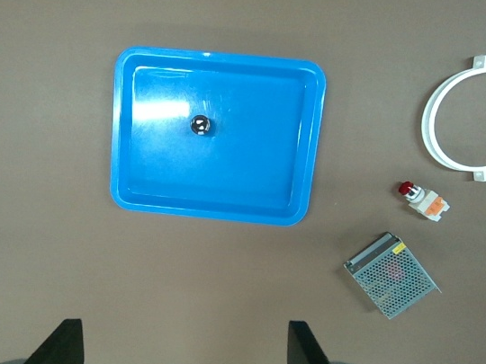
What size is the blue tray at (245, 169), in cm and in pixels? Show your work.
Actual span ≈ 33.1 cm
Edges: (113, 126), (316, 144)
Apparent span = √((316 - 113)² + (144 - 126)²) = 204 px
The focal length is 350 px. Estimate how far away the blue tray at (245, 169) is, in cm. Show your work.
Depth = focal length · actual span / apparent span = 350 · 33.1 / 204 = 56.8 cm
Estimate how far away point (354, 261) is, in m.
0.61
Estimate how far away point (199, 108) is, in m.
0.58
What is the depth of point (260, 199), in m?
0.61
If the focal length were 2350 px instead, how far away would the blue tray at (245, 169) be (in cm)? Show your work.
Depth = focal length · actual span / apparent span = 2350 · 33.1 / 204 = 381.3 cm
